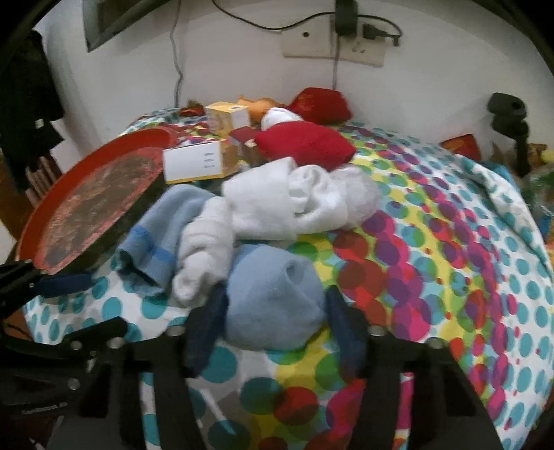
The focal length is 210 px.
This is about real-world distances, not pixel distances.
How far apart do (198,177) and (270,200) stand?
65mm

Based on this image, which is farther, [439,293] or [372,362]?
[439,293]

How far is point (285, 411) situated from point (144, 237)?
128 millimetres

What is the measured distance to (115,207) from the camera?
21.1cm

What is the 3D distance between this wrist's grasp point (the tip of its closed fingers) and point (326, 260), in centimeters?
4.4

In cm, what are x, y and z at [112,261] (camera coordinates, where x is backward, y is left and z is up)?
(-15.9, 15.9, -2.6)

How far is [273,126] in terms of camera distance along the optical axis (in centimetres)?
20.1

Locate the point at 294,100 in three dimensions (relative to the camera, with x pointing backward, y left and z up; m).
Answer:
(-0.277, -0.027, 0.203)

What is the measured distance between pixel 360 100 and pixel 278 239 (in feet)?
1.006

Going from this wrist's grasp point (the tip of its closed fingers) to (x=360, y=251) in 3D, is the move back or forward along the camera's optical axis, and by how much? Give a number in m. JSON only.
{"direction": "forward", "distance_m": 0.024}

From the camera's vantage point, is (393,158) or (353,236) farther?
(393,158)

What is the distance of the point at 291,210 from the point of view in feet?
0.432

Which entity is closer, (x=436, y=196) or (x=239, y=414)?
(x=239, y=414)

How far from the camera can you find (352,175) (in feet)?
0.505

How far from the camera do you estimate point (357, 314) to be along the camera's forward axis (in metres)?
0.087

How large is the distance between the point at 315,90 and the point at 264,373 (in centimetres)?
35.4

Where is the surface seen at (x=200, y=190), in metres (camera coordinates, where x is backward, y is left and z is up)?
(-0.151, 0.057, 0.034)

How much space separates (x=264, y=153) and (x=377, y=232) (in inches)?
4.94

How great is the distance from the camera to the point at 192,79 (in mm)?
352

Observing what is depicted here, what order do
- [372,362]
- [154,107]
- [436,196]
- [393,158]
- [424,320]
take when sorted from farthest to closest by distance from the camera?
[154,107], [393,158], [436,196], [424,320], [372,362]

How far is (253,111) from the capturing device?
295mm

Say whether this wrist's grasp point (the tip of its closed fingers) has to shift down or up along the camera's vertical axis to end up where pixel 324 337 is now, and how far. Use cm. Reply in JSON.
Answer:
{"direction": "down", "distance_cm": 2.5}

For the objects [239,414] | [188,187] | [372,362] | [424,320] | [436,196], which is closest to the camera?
[372,362]

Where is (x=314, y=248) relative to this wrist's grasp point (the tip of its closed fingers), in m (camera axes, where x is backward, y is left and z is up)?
(-0.029, -0.027, 0.026)

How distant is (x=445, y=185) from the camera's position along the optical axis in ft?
0.668

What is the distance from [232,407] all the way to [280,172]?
0.486 feet

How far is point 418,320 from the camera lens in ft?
0.371
